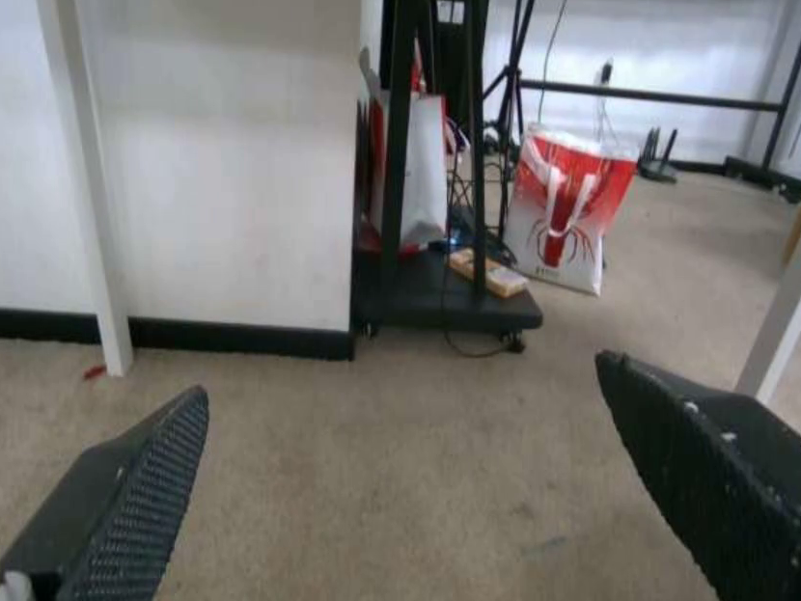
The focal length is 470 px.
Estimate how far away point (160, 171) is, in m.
0.80
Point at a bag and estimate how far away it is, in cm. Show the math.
Location: (570, 180)
Edges: (513, 194), (612, 222)
Apparent size = sqrt((612 - 513)**2 + (222 - 194)**2) = 103 px
Real size ~ 25.6 cm
Distance = focal length * real size / apparent size = 470 * 25.6 / 103 = 116.8 cm
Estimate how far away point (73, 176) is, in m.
0.72
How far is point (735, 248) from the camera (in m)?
1.74
